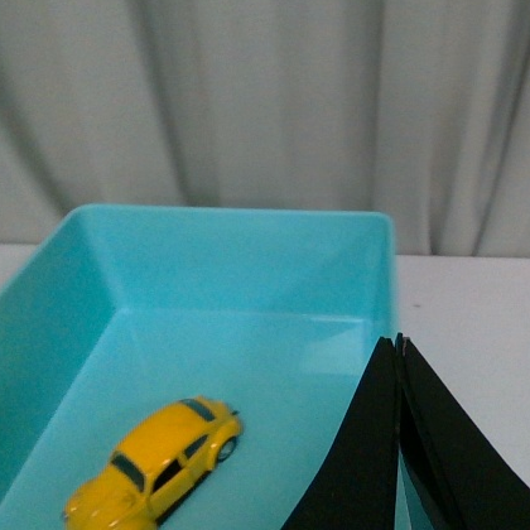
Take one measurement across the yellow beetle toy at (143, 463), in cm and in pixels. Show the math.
Physical size ≈ 4.8 cm
Opposite edges: (121, 441), (181, 500)
Apparent size = √((181 − 121)² + (500 − 441)²) = 84 px
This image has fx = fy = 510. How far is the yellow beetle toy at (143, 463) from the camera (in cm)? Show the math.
Distance = focal length × physical size ÷ apparent size = 510 × 4.8 ÷ 84 = 29.1 cm
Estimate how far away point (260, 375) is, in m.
0.369
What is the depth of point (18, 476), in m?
0.303
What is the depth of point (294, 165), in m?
0.426
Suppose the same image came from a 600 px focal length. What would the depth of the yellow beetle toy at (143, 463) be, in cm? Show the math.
Distance = focal length × physical size ÷ apparent size = 600 × 4.8 ÷ 84 = 34.3 cm
